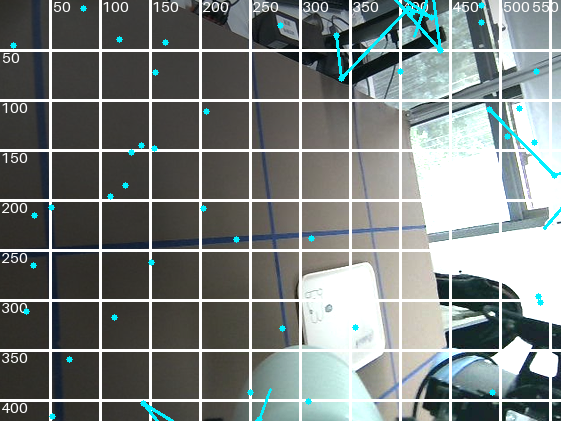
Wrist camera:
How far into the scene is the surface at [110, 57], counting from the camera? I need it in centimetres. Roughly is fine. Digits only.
58

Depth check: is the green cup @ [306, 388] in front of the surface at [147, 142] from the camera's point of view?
yes

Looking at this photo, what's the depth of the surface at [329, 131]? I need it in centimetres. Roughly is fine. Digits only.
101

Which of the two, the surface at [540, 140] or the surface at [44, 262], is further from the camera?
surface at [540, 140]

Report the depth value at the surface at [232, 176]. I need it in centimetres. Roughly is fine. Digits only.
72

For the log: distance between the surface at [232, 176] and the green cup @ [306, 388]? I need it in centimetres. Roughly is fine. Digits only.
60

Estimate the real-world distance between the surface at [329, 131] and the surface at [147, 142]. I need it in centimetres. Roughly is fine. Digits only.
52

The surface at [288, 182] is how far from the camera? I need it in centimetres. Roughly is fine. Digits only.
84

